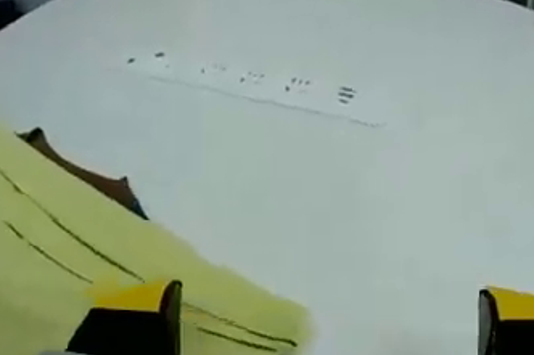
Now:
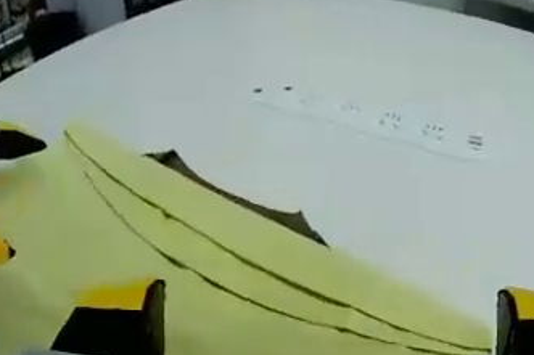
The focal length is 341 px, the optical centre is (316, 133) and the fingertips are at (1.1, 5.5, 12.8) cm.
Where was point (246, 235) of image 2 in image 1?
[74, 207]
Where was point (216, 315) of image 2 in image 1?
[44, 289]
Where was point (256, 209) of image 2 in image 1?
[89, 179]
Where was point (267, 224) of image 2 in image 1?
[96, 195]
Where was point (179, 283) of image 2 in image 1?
[20, 257]
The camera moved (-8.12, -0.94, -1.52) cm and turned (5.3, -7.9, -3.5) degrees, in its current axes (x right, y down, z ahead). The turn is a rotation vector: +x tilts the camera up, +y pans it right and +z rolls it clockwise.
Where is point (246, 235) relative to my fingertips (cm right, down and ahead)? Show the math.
Same point in image 1: (74, 207)
Lens distortion: too large to triangulate
Depth ≈ 18.6 cm
Right of the camera ≈ -4.0 cm
Down from the camera ≈ 5.8 cm
Offset = (right, down, depth) - fingertips = (-4.0, 5.8, 18.6) - (1.1, 5.5, 12.8) = (-5.1, 0.3, 5.8) cm
Would the fingertips close on that exact spot? no
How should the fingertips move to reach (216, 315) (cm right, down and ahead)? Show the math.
Same point in image 1: (44, 289)
Lens distortion: too large to triangulate
Depth ≈ 14.6 cm
Right of the camera ≈ -5.0 cm
Down from the camera ≈ 9.0 cm
Offset = (right, down, depth) - fingertips = (-5.0, 9.0, 14.6) - (1.1, 5.5, 12.8) = (-6.1, 3.5, 1.8) cm
Would the fingertips close on that exact spot? no
